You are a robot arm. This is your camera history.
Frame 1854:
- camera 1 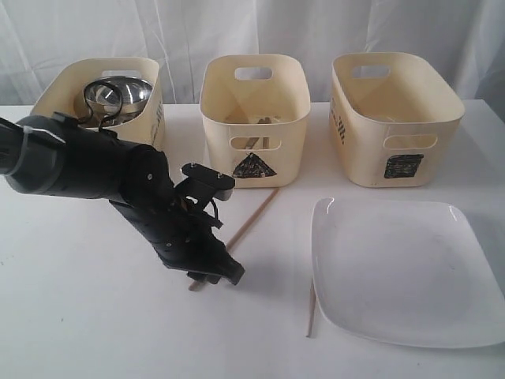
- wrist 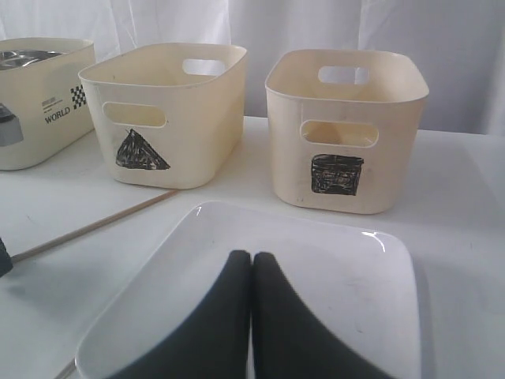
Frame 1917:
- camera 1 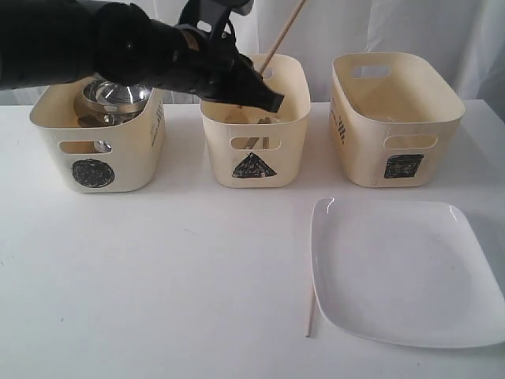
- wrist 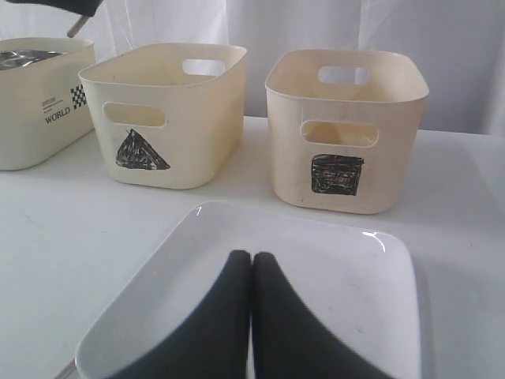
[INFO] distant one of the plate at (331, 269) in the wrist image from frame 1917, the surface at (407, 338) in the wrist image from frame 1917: The plate at (331, 269) in the wrist image from frame 1917.
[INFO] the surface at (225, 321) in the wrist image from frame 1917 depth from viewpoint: 77 millimeters.
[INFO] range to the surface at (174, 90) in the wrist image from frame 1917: 434 millimeters.
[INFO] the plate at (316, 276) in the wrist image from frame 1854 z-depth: 364 millimeters.
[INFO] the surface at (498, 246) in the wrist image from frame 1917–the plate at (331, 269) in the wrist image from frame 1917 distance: 181 millimeters.
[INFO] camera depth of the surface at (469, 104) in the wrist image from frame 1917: 705 millimeters.
